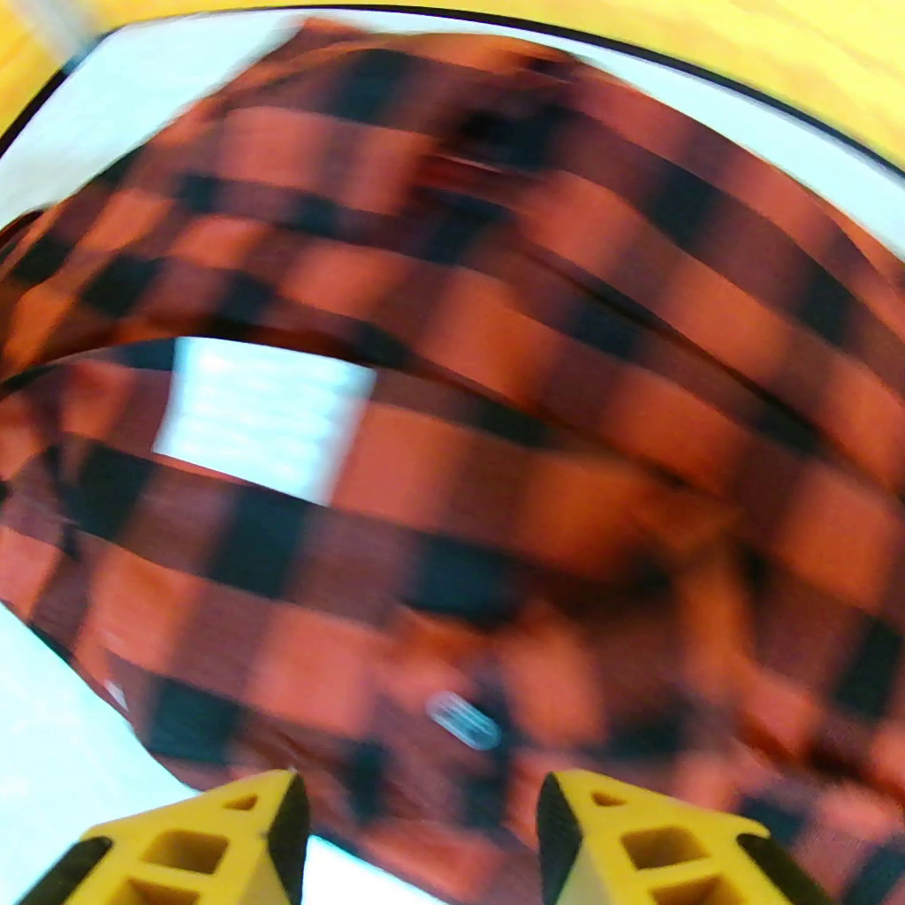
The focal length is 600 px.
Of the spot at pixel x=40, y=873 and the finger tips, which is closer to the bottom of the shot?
the spot at pixel x=40, y=873
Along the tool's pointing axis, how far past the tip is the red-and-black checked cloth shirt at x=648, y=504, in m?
0.110
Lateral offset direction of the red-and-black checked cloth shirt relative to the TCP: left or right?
right
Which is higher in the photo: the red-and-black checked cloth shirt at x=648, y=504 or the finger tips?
the red-and-black checked cloth shirt at x=648, y=504
